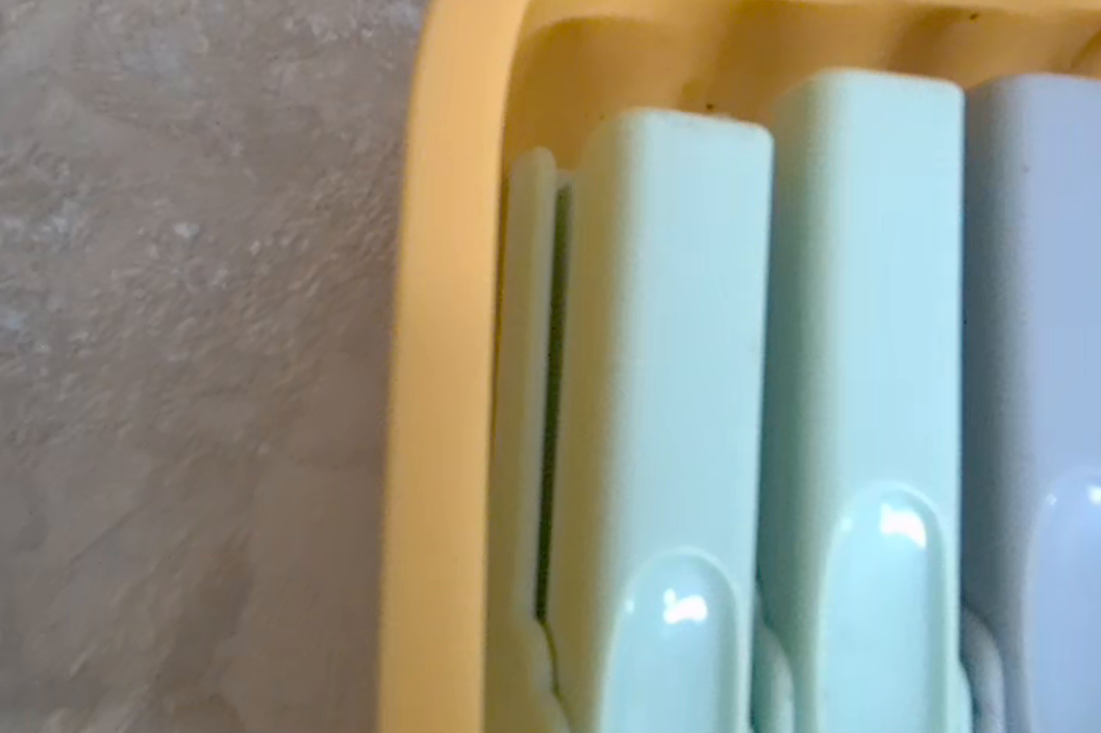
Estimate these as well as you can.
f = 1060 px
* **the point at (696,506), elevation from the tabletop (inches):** 1.3
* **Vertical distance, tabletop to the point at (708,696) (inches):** 1.3
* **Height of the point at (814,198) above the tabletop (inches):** 1.3
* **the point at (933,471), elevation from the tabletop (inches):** 1.4
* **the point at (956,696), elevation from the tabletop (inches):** 1.3
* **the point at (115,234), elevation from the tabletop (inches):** 0.0
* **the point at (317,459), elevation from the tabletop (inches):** 0.0
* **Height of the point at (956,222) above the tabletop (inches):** 1.3
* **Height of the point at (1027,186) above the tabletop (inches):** 1.4
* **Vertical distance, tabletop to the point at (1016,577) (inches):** 1.3
